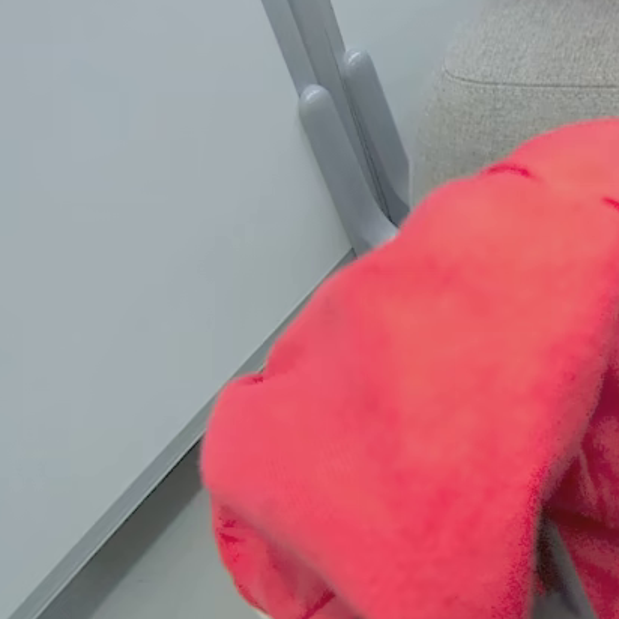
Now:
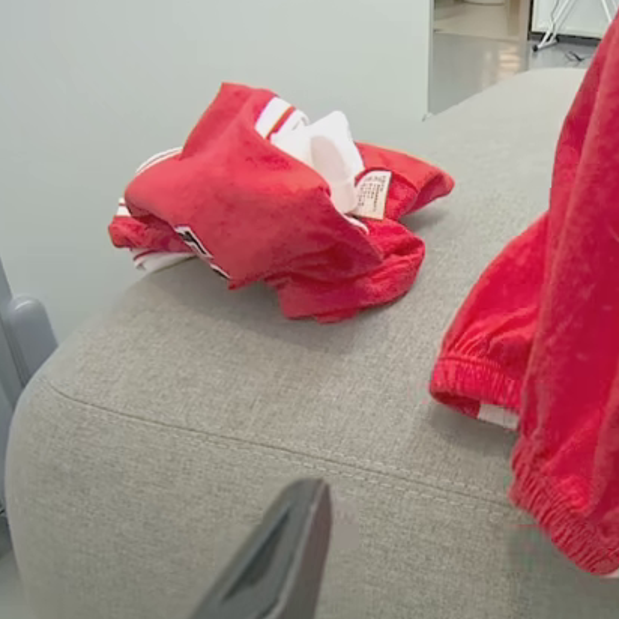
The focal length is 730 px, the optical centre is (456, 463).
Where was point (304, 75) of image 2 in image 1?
out of view
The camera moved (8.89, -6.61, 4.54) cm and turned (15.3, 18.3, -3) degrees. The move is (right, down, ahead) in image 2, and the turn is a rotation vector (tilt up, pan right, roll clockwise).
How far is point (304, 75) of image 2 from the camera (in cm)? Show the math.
Same point in image 1: out of view, so can't triangulate
Depth by eye ≈ 98.0 cm
